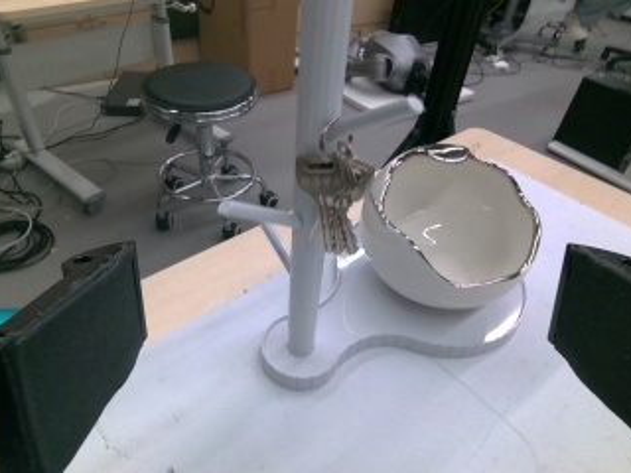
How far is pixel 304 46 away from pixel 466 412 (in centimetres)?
26.0

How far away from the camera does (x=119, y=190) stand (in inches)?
59.00

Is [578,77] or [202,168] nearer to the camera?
[202,168]

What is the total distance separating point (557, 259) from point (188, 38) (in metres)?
2.431

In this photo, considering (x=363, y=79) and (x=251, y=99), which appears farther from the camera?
(x=363, y=79)

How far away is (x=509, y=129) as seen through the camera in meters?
2.099

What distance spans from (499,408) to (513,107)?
233.8 cm

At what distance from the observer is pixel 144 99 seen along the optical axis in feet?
3.624

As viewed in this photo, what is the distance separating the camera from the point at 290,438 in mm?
274

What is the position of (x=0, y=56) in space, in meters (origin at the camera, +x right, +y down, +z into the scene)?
(-0.971, -0.557, 1.282)

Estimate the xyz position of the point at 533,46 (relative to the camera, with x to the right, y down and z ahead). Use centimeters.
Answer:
(154.6, -135.4, 306.5)

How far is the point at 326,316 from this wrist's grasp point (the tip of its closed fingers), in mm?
228

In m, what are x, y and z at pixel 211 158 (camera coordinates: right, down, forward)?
(-0.330, -0.247, 1.350)

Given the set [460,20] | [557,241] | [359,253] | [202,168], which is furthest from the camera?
[202,168]

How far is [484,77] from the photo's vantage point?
8.516ft

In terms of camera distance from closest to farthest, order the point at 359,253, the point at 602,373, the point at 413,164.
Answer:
the point at 602,373 → the point at 413,164 → the point at 359,253

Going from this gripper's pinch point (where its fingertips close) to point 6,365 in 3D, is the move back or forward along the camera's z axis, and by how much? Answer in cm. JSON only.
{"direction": "back", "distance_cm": 6.2}

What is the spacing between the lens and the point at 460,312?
350 millimetres

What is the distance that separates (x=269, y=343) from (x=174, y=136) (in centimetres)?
95.5

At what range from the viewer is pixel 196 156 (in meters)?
1.477

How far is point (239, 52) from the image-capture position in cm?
211.0

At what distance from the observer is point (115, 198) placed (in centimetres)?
146.5

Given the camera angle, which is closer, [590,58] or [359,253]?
[359,253]

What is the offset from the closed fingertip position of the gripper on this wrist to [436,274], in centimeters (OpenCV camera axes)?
(7.6, 1.9, 18.1)

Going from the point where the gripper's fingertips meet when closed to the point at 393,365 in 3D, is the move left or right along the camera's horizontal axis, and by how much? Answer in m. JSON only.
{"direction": "right", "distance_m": 0.052}

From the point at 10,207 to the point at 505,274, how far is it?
154.9 centimetres

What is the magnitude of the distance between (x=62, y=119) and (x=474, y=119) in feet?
6.326
